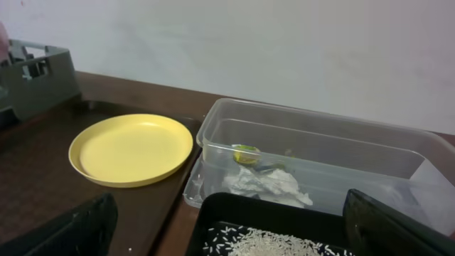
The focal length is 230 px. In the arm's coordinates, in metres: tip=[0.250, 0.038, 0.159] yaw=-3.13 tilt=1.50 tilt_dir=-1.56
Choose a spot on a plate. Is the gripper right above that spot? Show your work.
Plate: at (131, 148)
Where the gripper would land: below the image
Offset right in the image ≈ -0.148 m
Offset up in the image ≈ 0.253 m
Image right, in the arm's axes = (cos(yaw), sin(yaw)) = (cos(-3.13), sin(-3.13)) = (-1.000, -0.012)
Image up, in the arm's axes = (-sin(yaw), cos(yaw)) = (0.012, -1.000)
Move = offset right × image right + offset up × image up = -0.148 × (-1.000, -0.012) + 0.253 × (0.012, -1.000) = (0.151, -0.251) m
Target = tip + move = (0.250, 0.038) + (0.151, -0.251) = (0.401, -0.213) m
Length of the move = √(0.151² + (-0.251)²) = 0.293 m
Lined up (within 0.02 m)? 0.293 ≥ 0.02, so no
